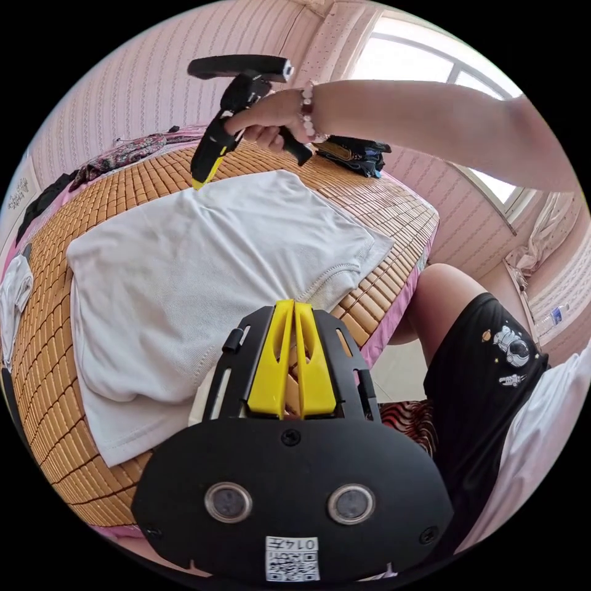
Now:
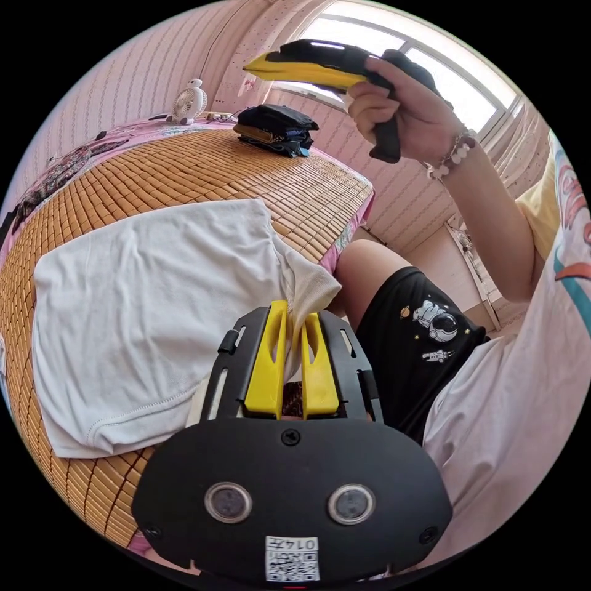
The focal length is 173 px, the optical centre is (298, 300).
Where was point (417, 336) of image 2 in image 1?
[496, 359]
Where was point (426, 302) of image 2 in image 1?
[504, 327]
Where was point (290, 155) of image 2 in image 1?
[365, 174]
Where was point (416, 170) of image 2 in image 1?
[478, 201]
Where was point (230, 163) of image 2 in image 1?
[314, 173]
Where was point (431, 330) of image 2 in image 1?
[508, 354]
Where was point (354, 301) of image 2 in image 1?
[435, 323]
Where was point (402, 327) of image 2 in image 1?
[483, 350]
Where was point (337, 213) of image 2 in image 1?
[416, 236]
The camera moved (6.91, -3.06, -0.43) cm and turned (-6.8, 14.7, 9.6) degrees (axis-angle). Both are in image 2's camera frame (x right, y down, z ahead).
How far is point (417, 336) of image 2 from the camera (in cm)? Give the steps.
Match in image 1: (496, 359)
Lens distortion: too large to triangulate
Depth by eye ≈ 20.0 cm
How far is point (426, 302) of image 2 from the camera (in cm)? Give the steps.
Match in image 1: (504, 327)
Lens distortion: too large to triangulate
Depth by eye ≈ 21.4 cm
